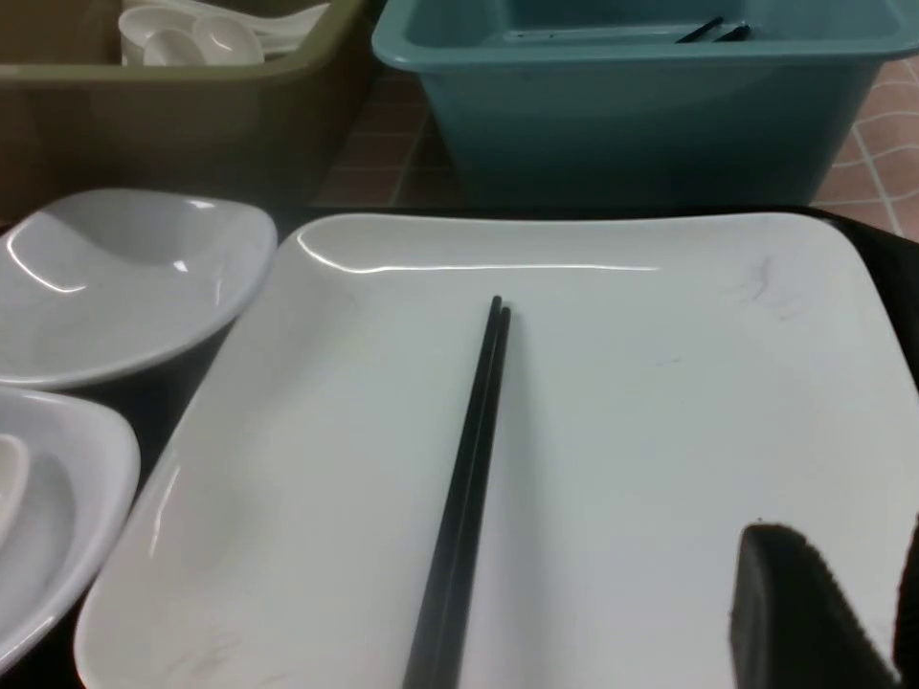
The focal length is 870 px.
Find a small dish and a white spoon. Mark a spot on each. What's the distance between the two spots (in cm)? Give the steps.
Small dish: pixel (128, 269), depth ~ 40.8 cm
White spoon: pixel (170, 49), depth ~ 54.0 cm
Gap in the image plane ~ 15.4 cm
Depth gap = 54.0 - 40.8 = 13.2 cm
Distance = sqrt(gap in the image plane**2 + depth gap**2) = sqrt(15.4**2 + 13.2**2) = 20.3 cm
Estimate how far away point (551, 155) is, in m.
0.40
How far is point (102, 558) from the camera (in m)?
0.26
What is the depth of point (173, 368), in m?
0.36
